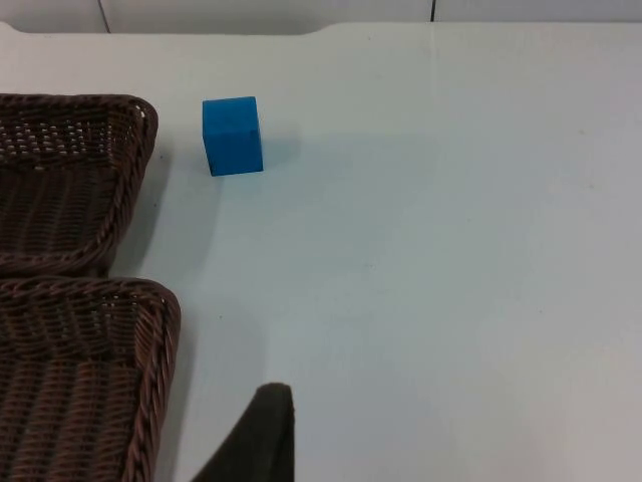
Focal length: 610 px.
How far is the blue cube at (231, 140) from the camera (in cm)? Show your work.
Actual span ≈ 6.8 cm
Opposite edges: (227, 98), (235, 173)
Span in the image = √((235 - 227)² + (173 - 98)²) = 75 px
Distance = focal length × actual span / span in the image = 610 × 6.8 / 75 = 55.3 cm
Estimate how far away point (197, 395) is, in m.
0.426
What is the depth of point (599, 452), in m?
0.390
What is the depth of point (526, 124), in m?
0.606
